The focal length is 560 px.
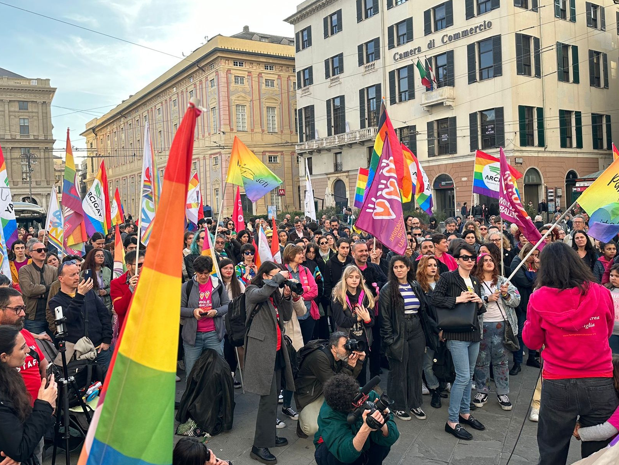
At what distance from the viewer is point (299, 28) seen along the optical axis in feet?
135

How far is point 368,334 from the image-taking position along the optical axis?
20.6 ft

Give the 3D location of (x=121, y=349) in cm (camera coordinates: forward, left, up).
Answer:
(158, 54, -34)

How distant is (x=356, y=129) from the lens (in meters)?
36.7

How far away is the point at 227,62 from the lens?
4426 cm

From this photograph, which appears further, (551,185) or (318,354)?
(551,185)

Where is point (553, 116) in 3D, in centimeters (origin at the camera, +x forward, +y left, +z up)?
(2981, -1274, 604)

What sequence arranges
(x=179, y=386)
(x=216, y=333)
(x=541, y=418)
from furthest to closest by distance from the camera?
(x=179, y=386) > (x=216, y=333) > (x=541, y=418)

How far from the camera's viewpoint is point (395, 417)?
591 cm

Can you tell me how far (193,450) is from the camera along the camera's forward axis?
2.76m

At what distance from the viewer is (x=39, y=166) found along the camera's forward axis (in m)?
62.8

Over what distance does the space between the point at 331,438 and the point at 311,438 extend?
1.92 meters

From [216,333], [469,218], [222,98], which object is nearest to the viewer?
[216,333]

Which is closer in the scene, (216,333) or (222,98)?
(216,333)

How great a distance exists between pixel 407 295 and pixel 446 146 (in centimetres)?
2678

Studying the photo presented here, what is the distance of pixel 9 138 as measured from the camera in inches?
2414

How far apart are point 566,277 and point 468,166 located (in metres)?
27.3

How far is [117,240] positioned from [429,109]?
1080 inches

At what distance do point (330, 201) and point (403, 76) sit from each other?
953 centimetres

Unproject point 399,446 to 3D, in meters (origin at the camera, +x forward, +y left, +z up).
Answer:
(5.24, -0.84, -1.99)

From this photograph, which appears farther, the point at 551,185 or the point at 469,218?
the point at 551,185

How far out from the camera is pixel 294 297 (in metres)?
5.77

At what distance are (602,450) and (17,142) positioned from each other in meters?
69.1
